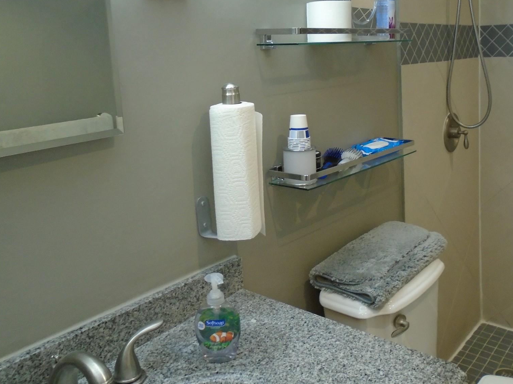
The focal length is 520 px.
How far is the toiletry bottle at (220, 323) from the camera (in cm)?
99.1
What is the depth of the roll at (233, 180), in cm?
109.9
